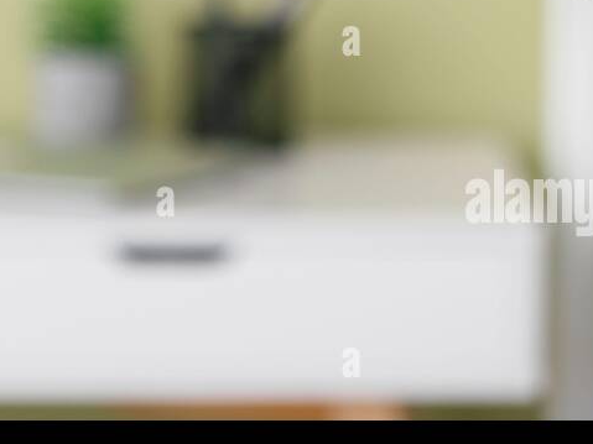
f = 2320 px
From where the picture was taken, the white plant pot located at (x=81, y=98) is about two hundred centimetres away.
